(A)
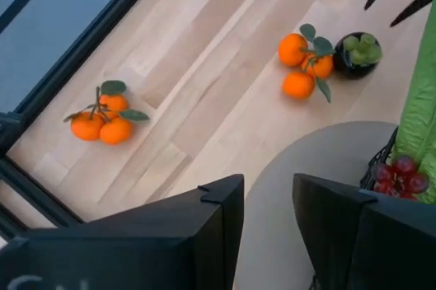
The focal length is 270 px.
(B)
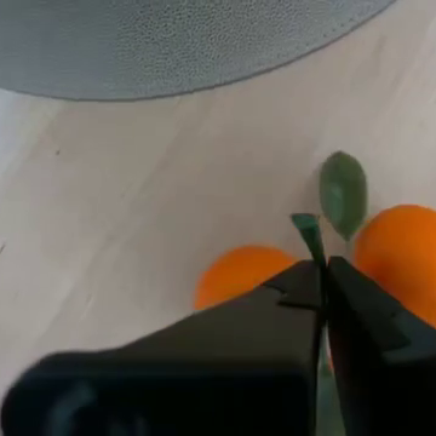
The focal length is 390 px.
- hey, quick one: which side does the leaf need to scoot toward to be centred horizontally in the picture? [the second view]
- Left.
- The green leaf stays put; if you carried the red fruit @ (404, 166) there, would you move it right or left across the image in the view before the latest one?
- Left.
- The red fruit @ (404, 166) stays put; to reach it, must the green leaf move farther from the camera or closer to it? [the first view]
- Closer.
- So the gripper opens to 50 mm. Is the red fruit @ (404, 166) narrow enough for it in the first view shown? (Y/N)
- Y.
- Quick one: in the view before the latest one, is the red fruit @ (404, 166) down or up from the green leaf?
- Down.
